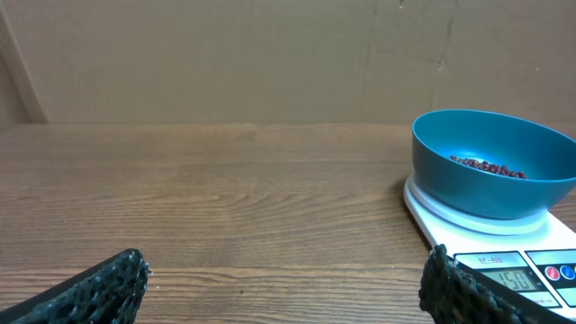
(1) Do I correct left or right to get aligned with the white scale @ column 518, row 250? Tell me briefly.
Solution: Right, as far as I can tell.
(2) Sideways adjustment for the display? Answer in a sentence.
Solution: It comes to 20.5 centimetres to the right.
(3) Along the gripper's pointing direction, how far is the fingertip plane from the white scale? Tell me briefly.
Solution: 14.9 centimetres or so.
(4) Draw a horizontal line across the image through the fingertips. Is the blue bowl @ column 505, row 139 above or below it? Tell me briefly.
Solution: The blue bowl @ column 505, row 139 appears above the fingertips in the image.
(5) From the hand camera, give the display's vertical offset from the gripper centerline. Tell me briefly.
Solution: Approximately 13.8 centimetres down.
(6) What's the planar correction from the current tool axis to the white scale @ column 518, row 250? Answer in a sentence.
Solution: Go 22.8 centimetres to the right and 13.2 centimetres down.
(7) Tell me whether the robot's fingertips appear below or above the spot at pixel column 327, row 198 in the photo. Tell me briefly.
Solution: In the photo, the robot's fingertips are below the spot at pixel column 327, row 198.
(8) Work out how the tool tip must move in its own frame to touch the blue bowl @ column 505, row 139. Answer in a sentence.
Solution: The TCP reaches the blue bowl @ column 505, row 139 after a tool-frame translation of 28.0 centimetres to the right, 6.6 centimetres down and 28.0 centimetres forward.
